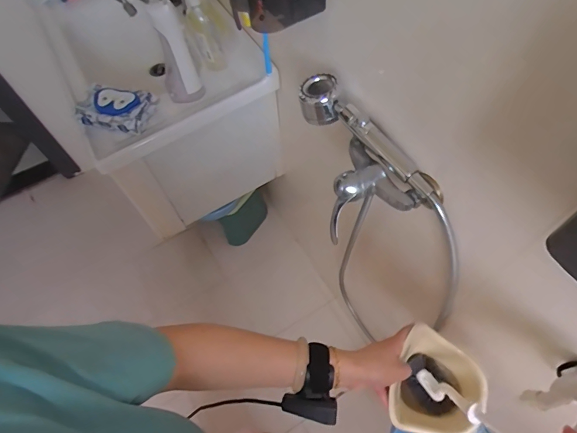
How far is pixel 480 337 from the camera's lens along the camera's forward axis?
64.8 cm

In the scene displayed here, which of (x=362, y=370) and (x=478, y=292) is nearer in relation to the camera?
(x=362, y=370)

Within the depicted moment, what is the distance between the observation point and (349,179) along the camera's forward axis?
0.604 meters

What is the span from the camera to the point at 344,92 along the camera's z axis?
26.09 inches

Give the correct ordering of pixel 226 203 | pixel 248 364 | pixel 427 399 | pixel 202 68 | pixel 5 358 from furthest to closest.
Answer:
1. pixel 226 203
2. pixel 202 68
3. pixel 427 399
4. pixel 248 364
5. pixel 5 358

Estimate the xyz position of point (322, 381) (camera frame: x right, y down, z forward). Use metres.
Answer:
(0.041, 0.198, 0.465)

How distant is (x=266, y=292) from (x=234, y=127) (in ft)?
2.313

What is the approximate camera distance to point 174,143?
0.873 metres

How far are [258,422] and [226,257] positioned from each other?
1.876 feet

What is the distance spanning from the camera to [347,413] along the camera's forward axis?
1.236 meters

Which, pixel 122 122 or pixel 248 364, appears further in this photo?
pixel 122 122

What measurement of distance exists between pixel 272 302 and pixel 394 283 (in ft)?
1.912

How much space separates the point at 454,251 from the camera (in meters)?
0.614

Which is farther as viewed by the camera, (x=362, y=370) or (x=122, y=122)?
(x=122, y=122)

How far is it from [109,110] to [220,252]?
2.467 feet

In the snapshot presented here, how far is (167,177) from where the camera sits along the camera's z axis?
97.3 cm

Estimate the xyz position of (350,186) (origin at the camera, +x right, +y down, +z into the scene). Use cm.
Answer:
(9.8, -4.6, 60.7)

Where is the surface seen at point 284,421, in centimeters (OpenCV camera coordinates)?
(-1.2, 66.5, 125.7)

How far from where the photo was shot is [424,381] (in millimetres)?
663

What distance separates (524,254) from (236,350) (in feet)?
1.247

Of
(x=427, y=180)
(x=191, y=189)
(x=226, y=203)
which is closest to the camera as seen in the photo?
(x=427, y=180)

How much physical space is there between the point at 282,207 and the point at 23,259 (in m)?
1.025

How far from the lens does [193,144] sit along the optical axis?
3.011ft
